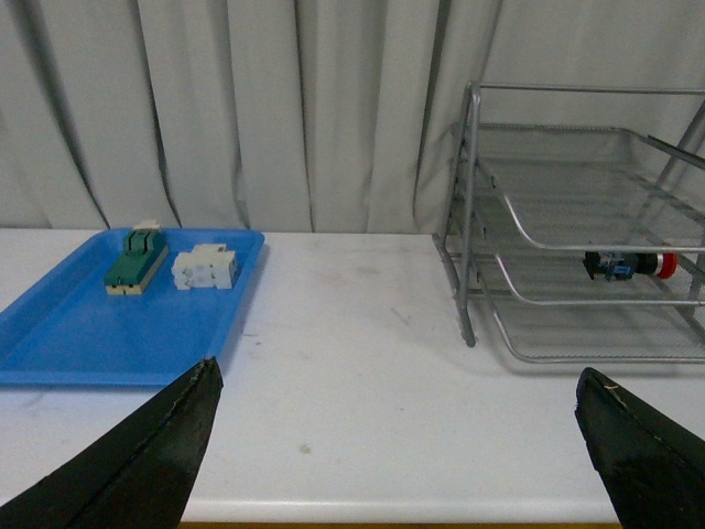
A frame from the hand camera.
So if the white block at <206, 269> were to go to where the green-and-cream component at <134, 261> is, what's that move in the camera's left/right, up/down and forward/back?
Left by 10.7 cm, up by 1.1 cm and forward by 2.0 cm.

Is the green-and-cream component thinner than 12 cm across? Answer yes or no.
Yes.

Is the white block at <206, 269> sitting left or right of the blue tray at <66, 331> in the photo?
Right.

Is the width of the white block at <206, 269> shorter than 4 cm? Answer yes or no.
No.

